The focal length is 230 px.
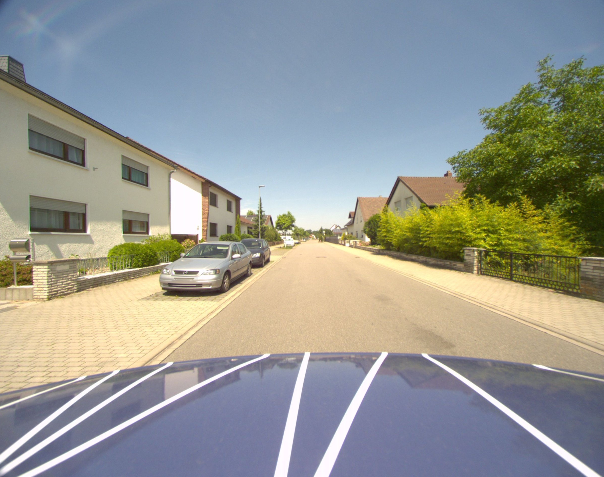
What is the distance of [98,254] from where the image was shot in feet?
34.2

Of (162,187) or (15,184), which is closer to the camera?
(15,184)

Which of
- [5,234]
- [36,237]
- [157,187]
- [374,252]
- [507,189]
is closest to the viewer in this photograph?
[5,234]

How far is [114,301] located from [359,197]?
42181mm

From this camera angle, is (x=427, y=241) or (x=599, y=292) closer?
(x=599, y=292)

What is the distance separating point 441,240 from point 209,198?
18820mm

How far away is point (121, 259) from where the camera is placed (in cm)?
849

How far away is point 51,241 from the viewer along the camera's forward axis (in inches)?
341

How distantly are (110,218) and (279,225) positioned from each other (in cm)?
2208

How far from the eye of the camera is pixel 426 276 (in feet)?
31.0

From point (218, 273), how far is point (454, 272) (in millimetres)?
9489

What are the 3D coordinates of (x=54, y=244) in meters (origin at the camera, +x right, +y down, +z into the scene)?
(-9.20, 0.23, 8.76)

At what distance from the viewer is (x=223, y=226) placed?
2490cm

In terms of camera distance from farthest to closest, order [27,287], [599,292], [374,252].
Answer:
[374,252] > [27,287] > [599,292]

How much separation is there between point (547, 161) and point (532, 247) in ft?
18.6

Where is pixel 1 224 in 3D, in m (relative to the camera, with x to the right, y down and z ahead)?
(-9.27, -0.42, 7.32)

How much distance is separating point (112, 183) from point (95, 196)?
3.74 feet

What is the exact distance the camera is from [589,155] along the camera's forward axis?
10.0 metres

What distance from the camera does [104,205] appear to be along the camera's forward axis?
1082 centimetres

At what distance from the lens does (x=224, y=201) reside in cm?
2525

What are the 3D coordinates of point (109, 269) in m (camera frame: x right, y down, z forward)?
(-6.95, 1.14, 8.48)

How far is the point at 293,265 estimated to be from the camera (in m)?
13.5

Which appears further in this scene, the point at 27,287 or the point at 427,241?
the point at 427,241
